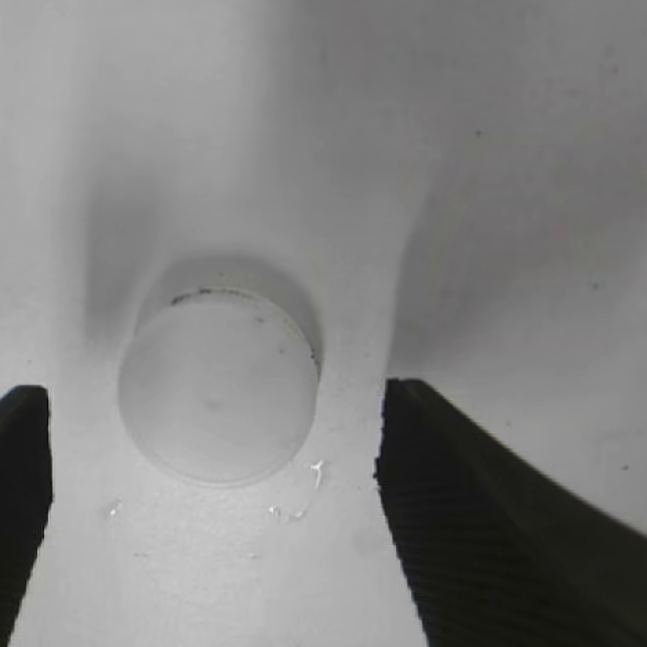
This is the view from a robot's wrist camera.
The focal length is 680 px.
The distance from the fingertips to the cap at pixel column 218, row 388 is 2.4 centimeters.
